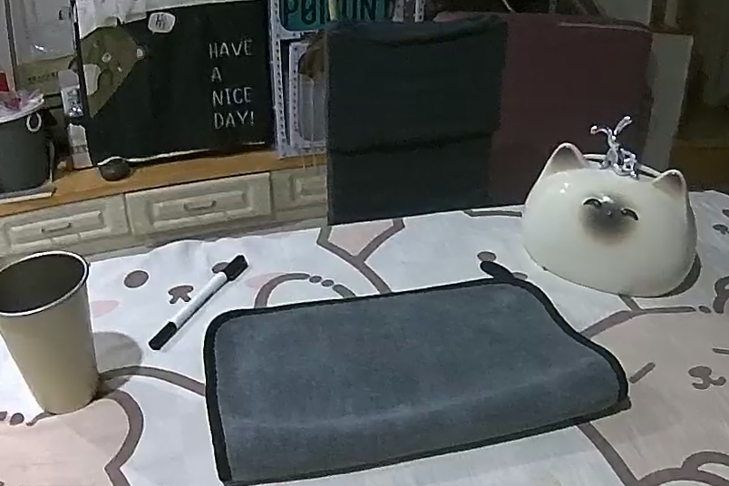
With an aperture of 20 centimetres, is the gripper too narrow for the white cat-shaped ceramic @ x=612, y=230?
Answer: nope
If we moved the white cat-shaped ceramic @ x=612, y=230 instead of the camera, which way sideways would it need to go to be horizontally centred in the photo?
Answer: left
